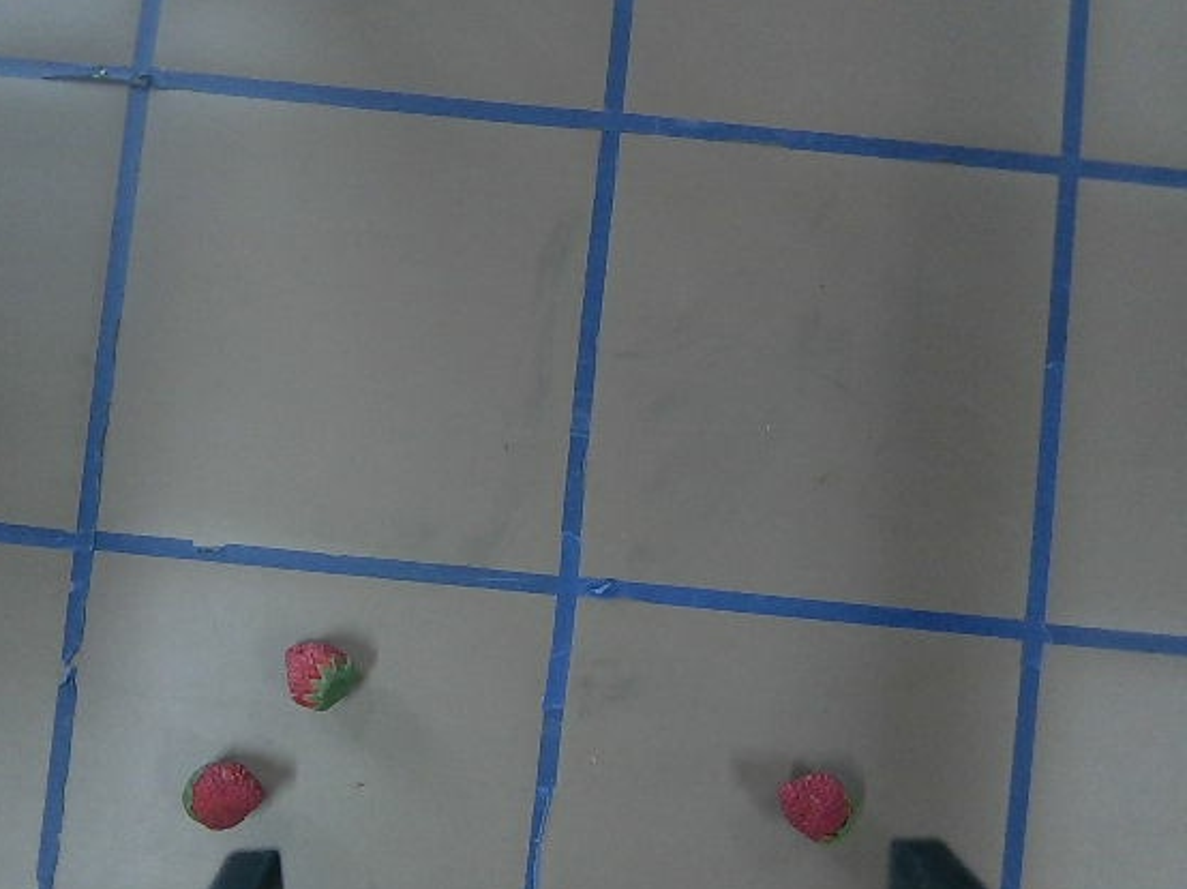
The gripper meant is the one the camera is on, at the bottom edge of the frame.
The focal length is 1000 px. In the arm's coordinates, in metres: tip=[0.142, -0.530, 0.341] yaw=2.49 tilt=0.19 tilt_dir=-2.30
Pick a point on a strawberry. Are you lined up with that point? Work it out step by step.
Strawberry: pixel (223, 791)
Going straight down, the gripper lands at: (528, 685)
Offset right in the picture ≈ -0.147 m
Offset up in the picture ≈ -0.045 m
Picture right, in the arm's axes = (cos(yaw), sin(yaw)) = (cos(2.49), sin(2.49)) = (-0.795, 0.606)
Picture up, in the arm's axes = (-sin(yaw), cos(yaw)) = (-0.606, -0.795)
Move = offset right × picture right + offset up × picture up = -0.147 × (-0.795, 0.606) + (-0.045) × (-0.606, -0.795) = (0.144, -0.053) m
Goal = tip + move = (0.142, -0.530) + (0.144, -0.053) = (0.286, -0.583) m
Length of the move = √(0.144² + (-0.053)²) = 0.153 m
Lined up (within 0.02 m)? 0.153 ≥ 0.02, so no
